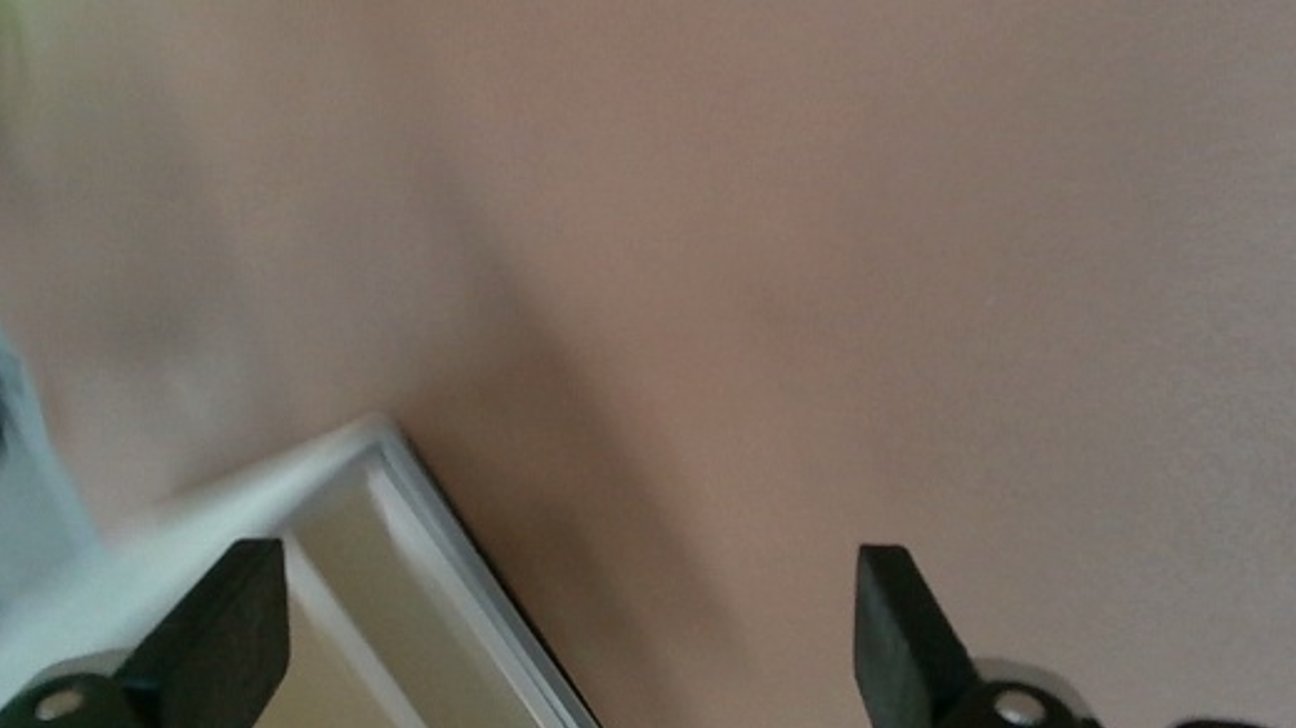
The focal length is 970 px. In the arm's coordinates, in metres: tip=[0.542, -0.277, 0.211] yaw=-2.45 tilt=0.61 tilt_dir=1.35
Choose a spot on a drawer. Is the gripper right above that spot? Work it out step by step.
Drawer: pixel (372, 644)
Where the gripper would land: (896, 172)
Gap right in the image ≈ -0.223 m
Gap up in the image ≈ -0.277 m
Image right, in the arm's axes = (cos(yaw), sin(yaw)) = (cos(-2.45), sin(-2.45)) = (-0.770, -0.638)
Image up, in the arm's axes = (-sin(yaw), cos(yaw)) = (0.638, -0.770)
Move = gap right · image right + gap up · image up = -0.223 · (-0.770, -0.638) + (-0.277) · (0.638, -0.770) = (-0.005, 0.356) m
Target = tip + move = (0.542, -0.277) + (-0.005, 0.356) = (0.537, 0.079) m
Distance to move = √((-0.005)² + 0.356²) = 0.356 m
Lined up (within 0.02 m)? 0.356 ≥ 0.02, so no
